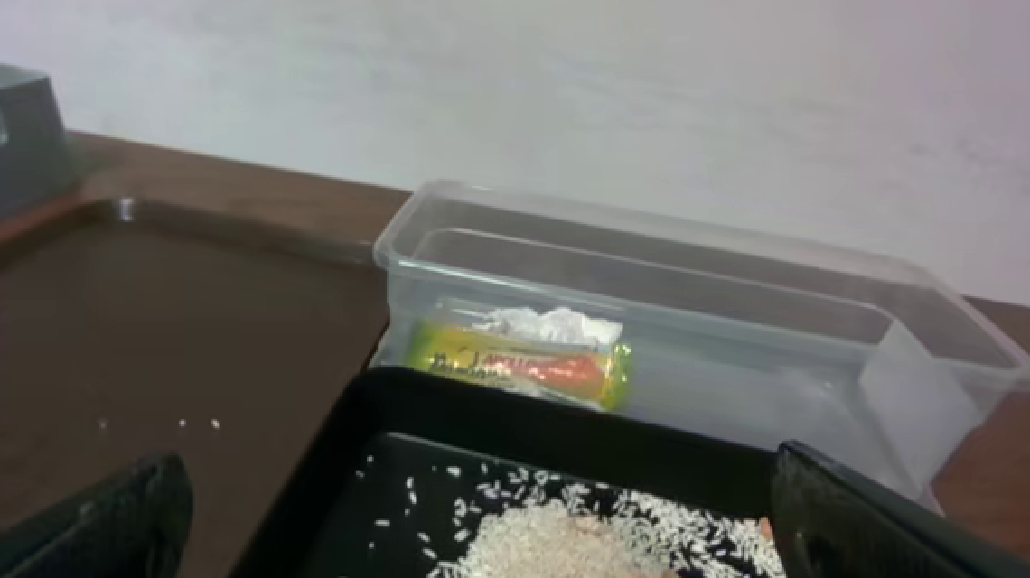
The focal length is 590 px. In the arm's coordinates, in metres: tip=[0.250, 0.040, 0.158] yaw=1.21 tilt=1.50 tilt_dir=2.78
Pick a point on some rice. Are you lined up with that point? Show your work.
Rice: at (562, 550)
Where the gripper would land, going straight down: below the picture
Gap right in the picture ≈ 0.057 m
Gap up in the picture ≈ 0.112 m
Picture right, in the arm's axes = (cos(yaw), sin(yaw)) = (cos(1.21), sin(1.21)) = (0.353, 0.936)
Picture up, in the arm's axes = (-sin(yaw), cos(yaw)) = (-0.936, 0.353)
Move = gap right × picture right + gap up × picture up = 0.057 × (0.353, 0.936) + 0.112 × (-0.936, 0.353) = (-0.085, 0.093) m
Goal = tip + move = (0.250, 0.040) + (-0.085, 0.093) = (0.165, 0.133) m
Distance to move = √((-0.085)² + 0.093²) = 0.126 m
Lined up (within 0.02 m)? 0.126 ≥ 0.02, so no
